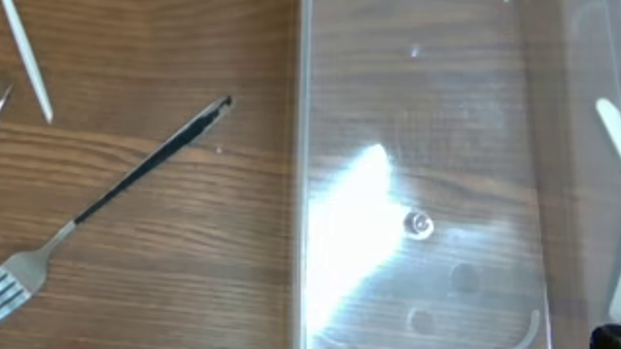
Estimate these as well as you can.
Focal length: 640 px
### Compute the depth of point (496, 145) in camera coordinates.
429 mm

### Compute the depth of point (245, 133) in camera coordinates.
399 mm

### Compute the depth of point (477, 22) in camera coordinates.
452 mm

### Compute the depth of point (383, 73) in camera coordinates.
428 mm

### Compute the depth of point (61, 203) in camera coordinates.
367 mm

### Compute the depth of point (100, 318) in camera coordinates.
355 mm

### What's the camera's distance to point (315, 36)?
426 mm

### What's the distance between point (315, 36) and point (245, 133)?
86 mm

